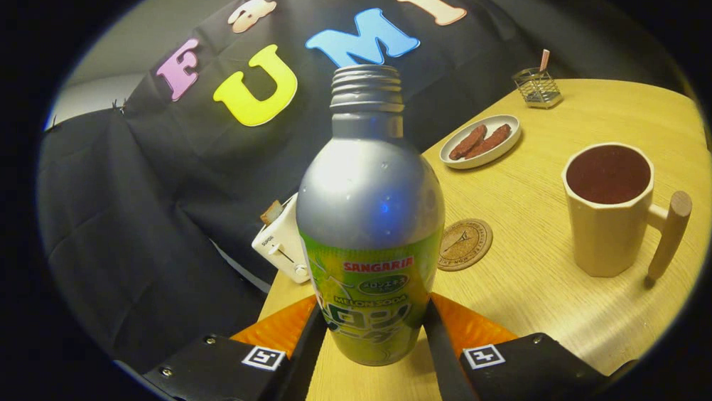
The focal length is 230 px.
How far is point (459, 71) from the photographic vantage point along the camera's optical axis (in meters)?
0.685

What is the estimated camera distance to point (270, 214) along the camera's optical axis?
0.513m

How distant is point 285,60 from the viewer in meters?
0.680

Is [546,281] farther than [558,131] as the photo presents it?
No

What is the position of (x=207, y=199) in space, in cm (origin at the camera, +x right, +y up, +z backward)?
(-59.0, 0.8, -79.2)

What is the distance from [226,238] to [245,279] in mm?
206

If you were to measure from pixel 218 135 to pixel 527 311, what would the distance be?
98.7 centimetres

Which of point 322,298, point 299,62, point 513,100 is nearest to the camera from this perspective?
point 322,298

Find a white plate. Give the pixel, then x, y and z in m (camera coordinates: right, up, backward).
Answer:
[481,141], at (0.291, 0.161, -0.475)

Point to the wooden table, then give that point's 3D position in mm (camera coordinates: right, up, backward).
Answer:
[540,302], at (174, -113, -149)

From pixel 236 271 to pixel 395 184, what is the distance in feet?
3.154

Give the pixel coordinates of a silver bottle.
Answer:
(369,224)

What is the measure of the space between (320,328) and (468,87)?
36.77 inches

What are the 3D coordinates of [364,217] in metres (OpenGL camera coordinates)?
(0.003, -0.007, -0.076)

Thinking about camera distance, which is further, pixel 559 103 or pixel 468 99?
pixel 468 99

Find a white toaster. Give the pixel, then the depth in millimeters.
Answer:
[281,242], 452 millimeters

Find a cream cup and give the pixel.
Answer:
[607,213]

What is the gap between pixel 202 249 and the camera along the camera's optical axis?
2.468ft

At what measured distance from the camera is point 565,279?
5.65 inches

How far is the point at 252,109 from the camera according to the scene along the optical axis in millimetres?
725

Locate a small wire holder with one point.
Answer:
[536, 87]

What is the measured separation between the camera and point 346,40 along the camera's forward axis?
661mm

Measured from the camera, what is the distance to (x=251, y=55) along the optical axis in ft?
2.174
